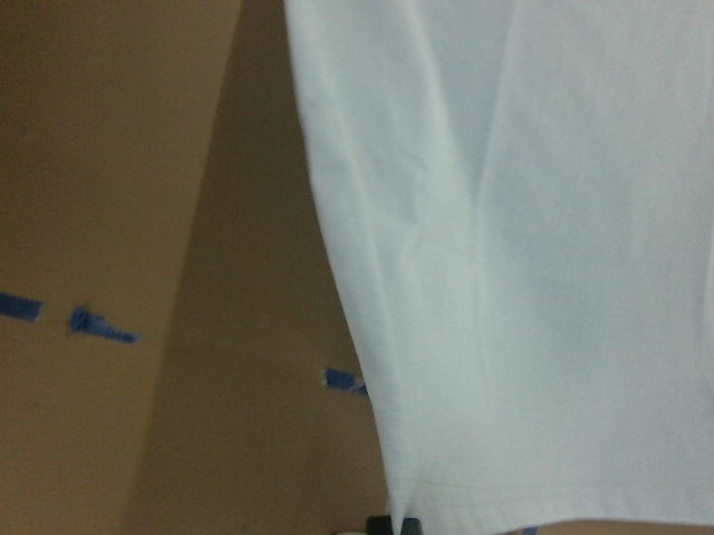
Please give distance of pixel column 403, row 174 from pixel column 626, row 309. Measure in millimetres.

Approximately 162 millimetres.

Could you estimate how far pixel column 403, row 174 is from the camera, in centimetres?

Approximately 26.5 centimetres.

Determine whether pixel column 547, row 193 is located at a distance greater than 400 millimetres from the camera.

No.

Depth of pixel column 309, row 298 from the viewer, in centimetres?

Approximately 26.9 centimetres.

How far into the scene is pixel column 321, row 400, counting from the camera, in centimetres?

Approximately 27.4 centimetres.

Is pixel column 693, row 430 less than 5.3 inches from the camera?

No.

